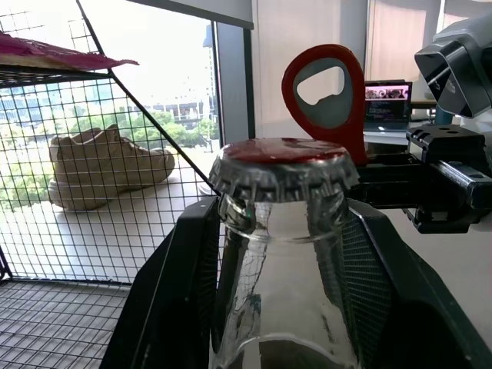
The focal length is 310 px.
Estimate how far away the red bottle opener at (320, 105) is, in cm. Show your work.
Real size ≈ 3.7 cm
Opposite edges: (286, 106), (364, 104)
Apparent size = sqrt((364 - 286)^2 + (106 - 104)^2) = 78 px
Depth = focal length * real size / apparent size = 310 * 3.7 / 78 = 14.7 cm
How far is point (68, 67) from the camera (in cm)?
19.0
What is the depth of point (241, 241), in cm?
7.4
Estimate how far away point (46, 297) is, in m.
0.290
